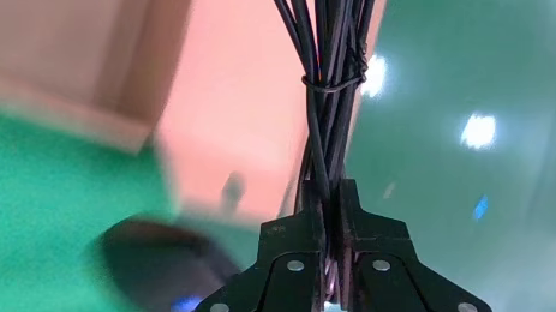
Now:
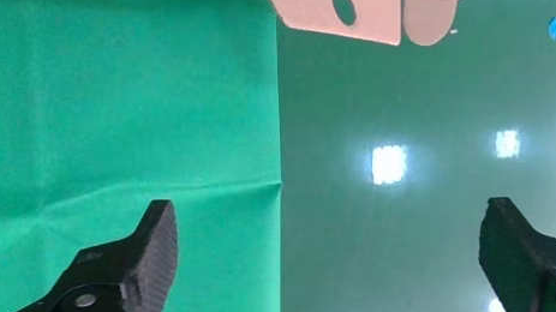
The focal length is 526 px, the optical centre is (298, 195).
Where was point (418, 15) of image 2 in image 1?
hidden
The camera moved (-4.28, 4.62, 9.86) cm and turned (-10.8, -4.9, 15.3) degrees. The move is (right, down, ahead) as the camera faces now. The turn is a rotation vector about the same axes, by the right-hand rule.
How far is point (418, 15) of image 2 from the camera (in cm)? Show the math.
Same point in image 1: hidden, so can't triangulate
Depth ≈ 41.6 cm
